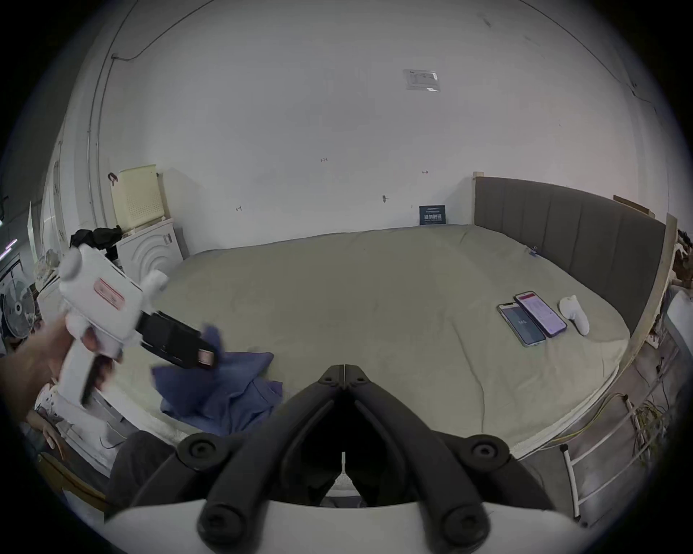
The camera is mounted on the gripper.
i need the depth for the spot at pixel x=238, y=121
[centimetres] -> 97.3 cm.
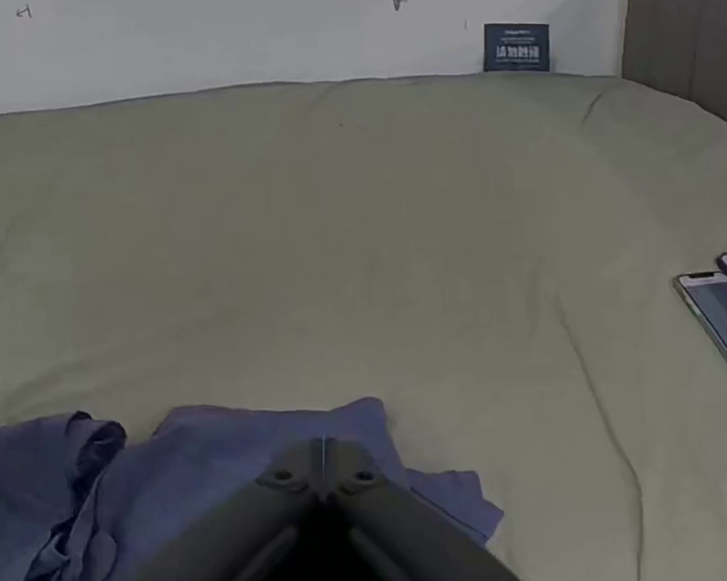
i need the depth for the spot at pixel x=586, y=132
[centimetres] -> 78.0 cm.
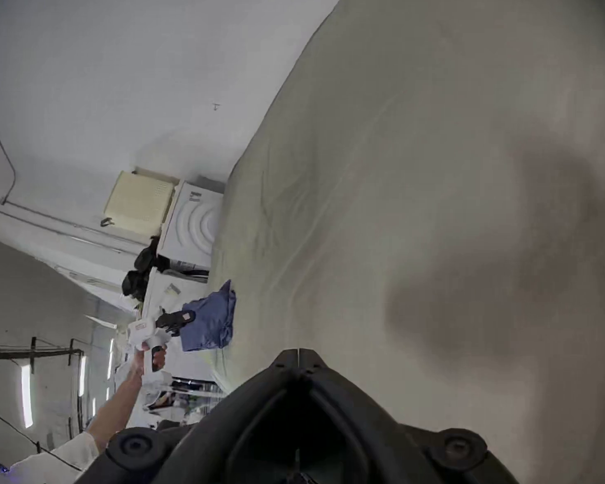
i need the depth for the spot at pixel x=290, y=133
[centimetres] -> 48.2 cm.
